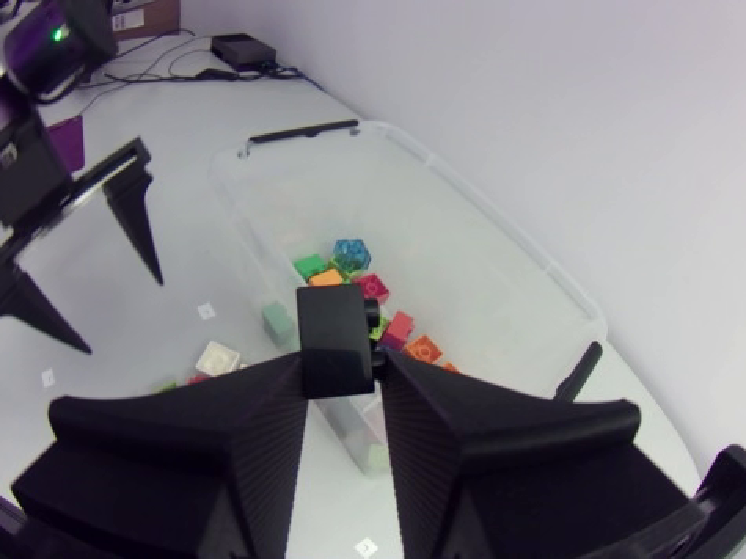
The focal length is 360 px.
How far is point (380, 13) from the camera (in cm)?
58.9
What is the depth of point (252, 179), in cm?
28.3
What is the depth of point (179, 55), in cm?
87.7
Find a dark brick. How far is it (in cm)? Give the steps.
Pixel: (332, 339)
Edges: (335, 286), (344, 397)
Apparent span = sqrt((344 - 335)^2 + (397 - 286)^2) = 111 px
True span ≈ 3.4 cm
Distance from the camera = focal length * true span / apparent span = 360 * 3.4 / 111 = 11.0 cm
